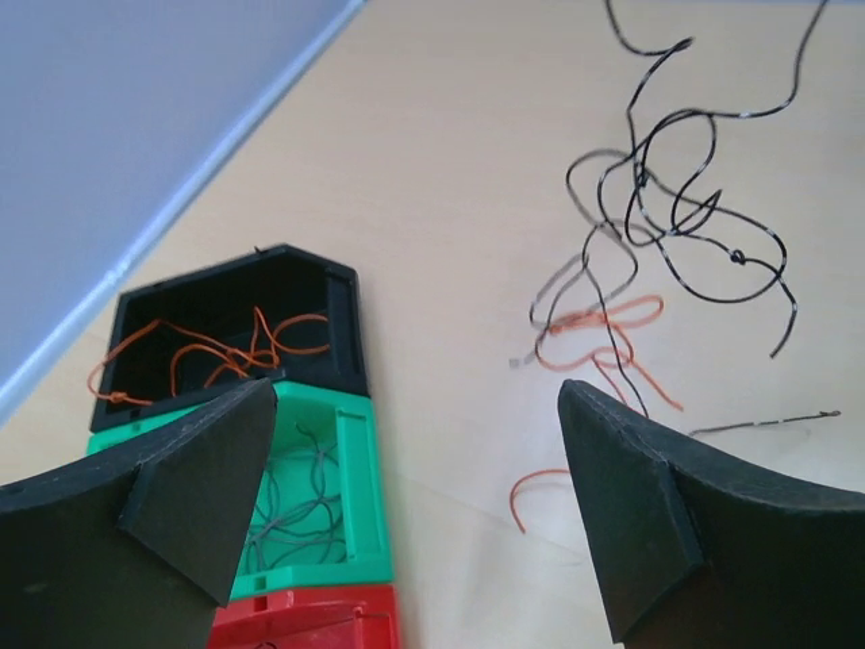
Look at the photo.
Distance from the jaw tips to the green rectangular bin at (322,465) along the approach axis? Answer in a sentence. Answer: Ignoring sideways offset, the green rectangular bin at (322,465) is ahead of the fingertips along the gripper's pointing direction by 81 mm.
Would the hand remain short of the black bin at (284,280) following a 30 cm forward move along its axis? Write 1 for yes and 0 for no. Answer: 0
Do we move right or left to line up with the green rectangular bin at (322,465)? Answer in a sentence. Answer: To bring the tool in line with the green rectangular bin at (322,465), nudge it left.
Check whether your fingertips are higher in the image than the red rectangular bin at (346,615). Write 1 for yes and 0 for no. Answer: 1.
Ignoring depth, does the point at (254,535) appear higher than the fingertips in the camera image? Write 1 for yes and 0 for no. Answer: 0.
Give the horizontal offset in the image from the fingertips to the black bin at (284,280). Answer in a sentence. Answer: The sideways correction needed to align the end effector with the black bin at (284,280) is 114 mm to the left.
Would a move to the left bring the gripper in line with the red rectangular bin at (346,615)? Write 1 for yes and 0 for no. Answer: 1
